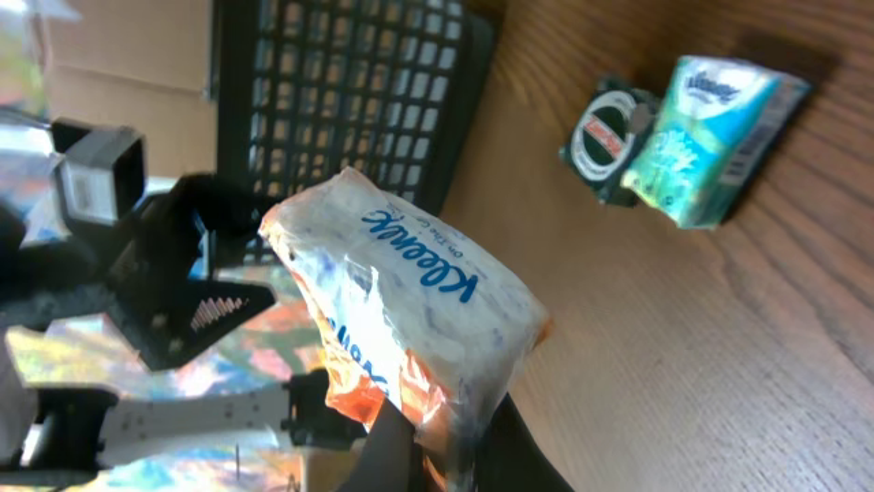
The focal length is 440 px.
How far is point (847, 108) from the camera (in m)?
0.178
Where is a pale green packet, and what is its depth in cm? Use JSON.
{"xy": [732, 100], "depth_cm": 19.3}
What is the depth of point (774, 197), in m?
0.200
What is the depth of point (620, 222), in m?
0.289
